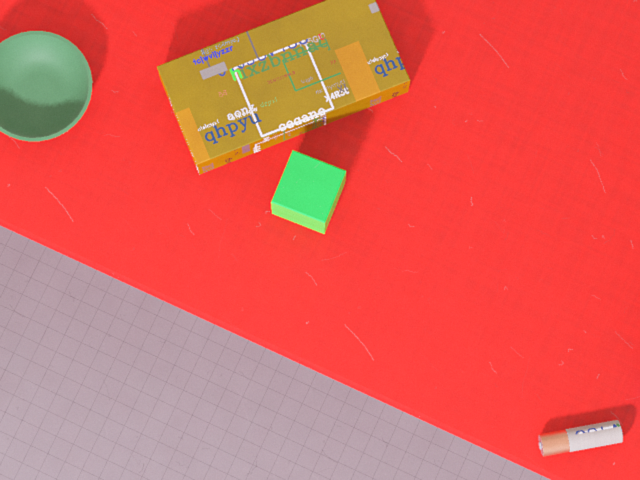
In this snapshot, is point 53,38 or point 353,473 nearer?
point 53,38

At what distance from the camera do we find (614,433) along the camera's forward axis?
1.47 meters

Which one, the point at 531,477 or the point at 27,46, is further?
the point at 531,477

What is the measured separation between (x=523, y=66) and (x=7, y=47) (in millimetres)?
430

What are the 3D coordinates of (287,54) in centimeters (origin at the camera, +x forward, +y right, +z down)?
(150.4, -2.7, -15.2)

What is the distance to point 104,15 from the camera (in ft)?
5.08

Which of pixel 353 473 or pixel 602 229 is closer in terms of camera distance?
pixel 602 229

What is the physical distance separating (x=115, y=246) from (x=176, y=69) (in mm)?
154

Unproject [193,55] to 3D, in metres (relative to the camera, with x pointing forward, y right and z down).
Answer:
(1.503, -0.104, -0.151)

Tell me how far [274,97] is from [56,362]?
0.71 metres

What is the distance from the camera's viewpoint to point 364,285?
150.6cm

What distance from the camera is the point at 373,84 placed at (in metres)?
1.50

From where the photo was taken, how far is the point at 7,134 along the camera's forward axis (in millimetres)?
1498

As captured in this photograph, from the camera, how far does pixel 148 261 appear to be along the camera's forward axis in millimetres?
1508

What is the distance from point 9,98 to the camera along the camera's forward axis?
5.017ft

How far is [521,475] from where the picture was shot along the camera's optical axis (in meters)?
2.08

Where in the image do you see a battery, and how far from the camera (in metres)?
(580,438), 1.465 metres

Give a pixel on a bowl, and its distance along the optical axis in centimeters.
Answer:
(41, 85), 153.2 centimeters

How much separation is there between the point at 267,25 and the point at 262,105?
0.07 m
